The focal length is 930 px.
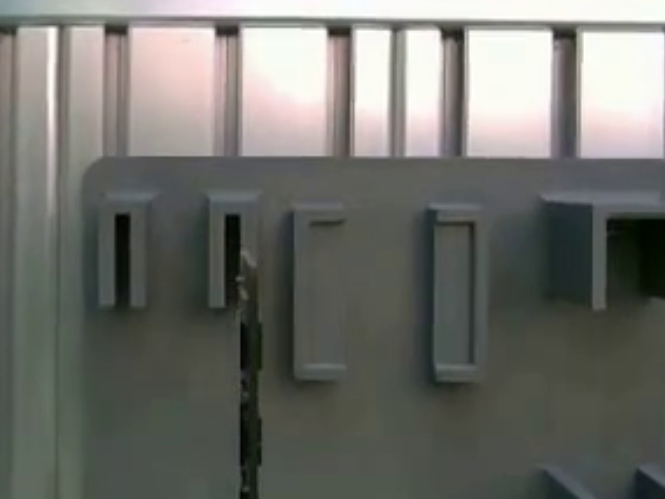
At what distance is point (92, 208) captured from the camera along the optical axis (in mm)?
315

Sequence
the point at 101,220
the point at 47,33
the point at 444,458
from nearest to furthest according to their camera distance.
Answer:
the point at 101,220 → the point at 47,33 → the point at 444,458

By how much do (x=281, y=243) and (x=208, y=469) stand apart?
0.083m

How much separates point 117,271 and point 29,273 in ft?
0.133

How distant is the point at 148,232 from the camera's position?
1.010 feet

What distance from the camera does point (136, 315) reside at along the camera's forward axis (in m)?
0.318

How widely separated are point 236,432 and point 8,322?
9.0 cm

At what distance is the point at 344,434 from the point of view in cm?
33.0

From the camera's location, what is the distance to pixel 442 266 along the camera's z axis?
0.321 m

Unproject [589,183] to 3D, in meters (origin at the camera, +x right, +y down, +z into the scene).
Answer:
(0.087, -0.024, 0.335)

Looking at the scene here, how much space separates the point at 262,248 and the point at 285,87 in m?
0.057

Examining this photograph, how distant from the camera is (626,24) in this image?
0.340 m

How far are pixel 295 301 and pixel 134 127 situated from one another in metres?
0.083

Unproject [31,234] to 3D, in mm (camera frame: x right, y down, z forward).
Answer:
(-107, -5, 318)

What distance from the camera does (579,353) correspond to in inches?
13.32

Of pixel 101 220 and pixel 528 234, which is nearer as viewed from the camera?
pixel 101 220

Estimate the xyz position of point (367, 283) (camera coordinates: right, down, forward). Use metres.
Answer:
(0.011, 0.011, 0.327)

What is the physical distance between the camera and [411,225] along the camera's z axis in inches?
12.88

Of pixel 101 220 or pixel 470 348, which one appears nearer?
pixel 101 220

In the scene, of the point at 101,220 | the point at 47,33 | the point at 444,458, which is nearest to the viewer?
the point at 101,220

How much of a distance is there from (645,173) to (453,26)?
83 millimetres

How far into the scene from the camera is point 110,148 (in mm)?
322
